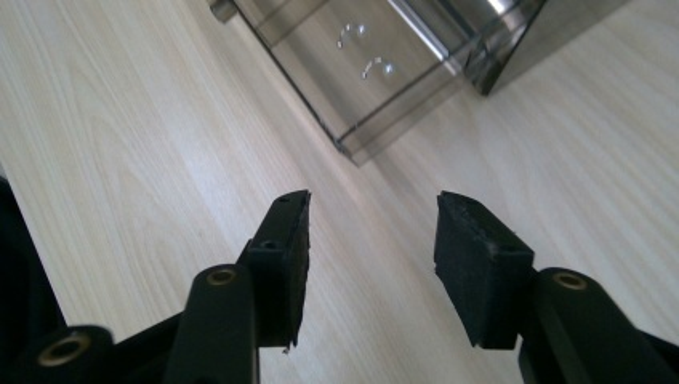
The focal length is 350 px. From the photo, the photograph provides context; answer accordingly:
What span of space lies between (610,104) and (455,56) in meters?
0.10

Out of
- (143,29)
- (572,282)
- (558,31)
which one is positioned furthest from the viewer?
(143,29)

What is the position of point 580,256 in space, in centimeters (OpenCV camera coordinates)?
(11.9, 3.2, 17.1)

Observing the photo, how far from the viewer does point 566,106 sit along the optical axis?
0.596ft

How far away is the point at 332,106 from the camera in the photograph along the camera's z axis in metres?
0.20

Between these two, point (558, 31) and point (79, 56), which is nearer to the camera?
point (558, 31)

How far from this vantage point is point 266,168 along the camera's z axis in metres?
0.20

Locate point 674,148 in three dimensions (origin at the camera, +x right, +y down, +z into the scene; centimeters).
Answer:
(16.7, -2.2, 17.2)

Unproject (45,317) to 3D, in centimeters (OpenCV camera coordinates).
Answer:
(-22.5, 9.7, 26.5)

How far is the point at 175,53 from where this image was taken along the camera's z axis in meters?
0.22

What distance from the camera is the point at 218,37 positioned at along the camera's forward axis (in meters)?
0.22

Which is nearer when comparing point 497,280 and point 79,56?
point 497,280

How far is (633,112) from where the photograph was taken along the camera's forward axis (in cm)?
17.7

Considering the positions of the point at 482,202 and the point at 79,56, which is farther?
the point at 79,56

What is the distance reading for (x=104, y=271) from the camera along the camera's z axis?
0.659ft

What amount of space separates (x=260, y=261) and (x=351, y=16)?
0.18m

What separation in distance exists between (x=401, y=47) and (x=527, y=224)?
0.389ft

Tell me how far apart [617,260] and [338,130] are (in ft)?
0.51

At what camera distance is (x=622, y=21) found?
18.4 centimetres

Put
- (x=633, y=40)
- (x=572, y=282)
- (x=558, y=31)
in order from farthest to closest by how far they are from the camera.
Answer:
1. (x=633, y=40)
2. (x=558, y=31)
3. (x=572, y=282)

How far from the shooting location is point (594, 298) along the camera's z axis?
61 mm

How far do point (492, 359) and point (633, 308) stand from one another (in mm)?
71
